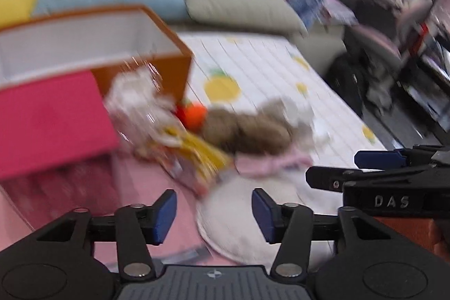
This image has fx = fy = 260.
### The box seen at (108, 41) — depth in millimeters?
455 millimeters

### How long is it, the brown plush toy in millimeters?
124 millimeters

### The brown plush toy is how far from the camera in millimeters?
337 millimeters

